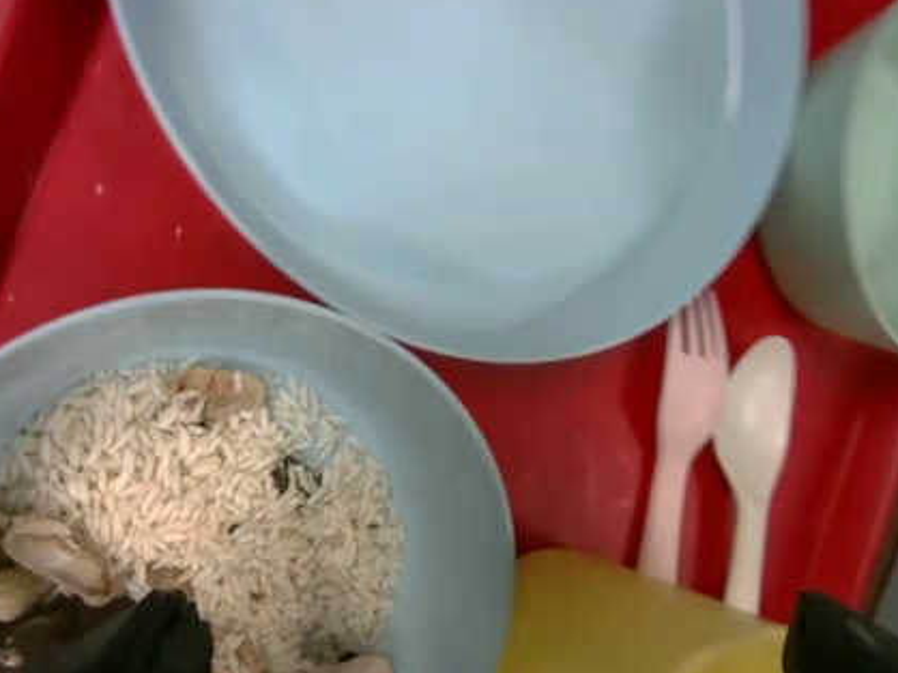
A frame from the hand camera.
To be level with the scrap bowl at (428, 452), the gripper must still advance 7.5 cm.
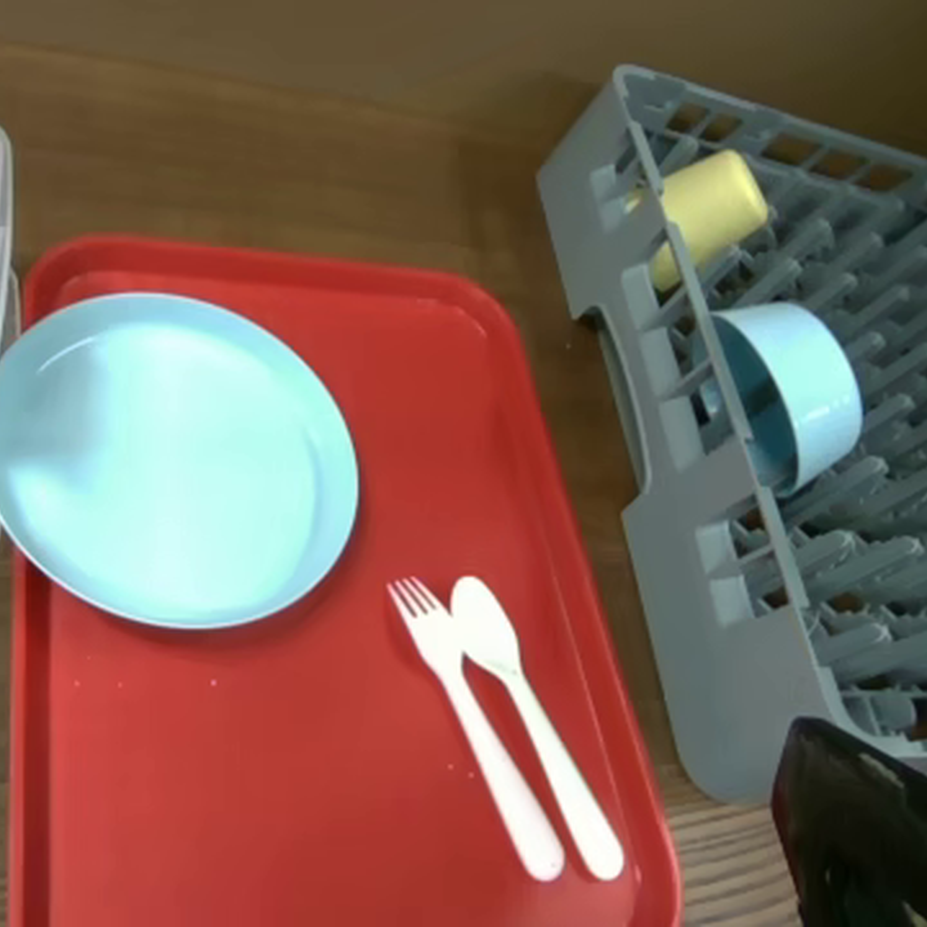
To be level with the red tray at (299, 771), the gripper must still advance 20.6 cm.
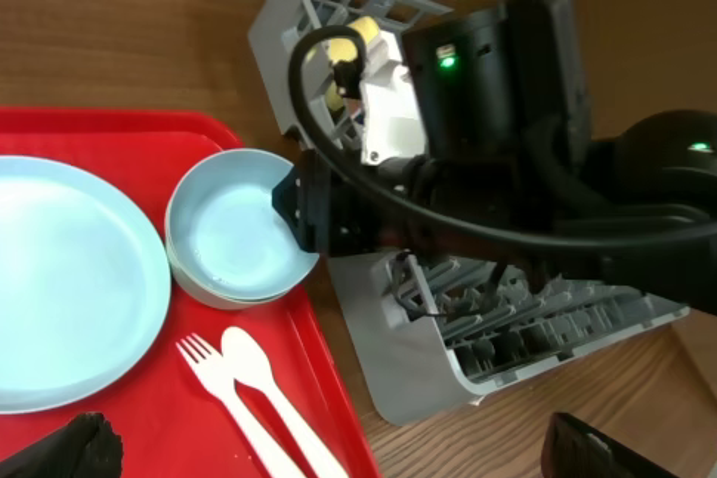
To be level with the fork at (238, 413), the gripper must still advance 20.5 cm.
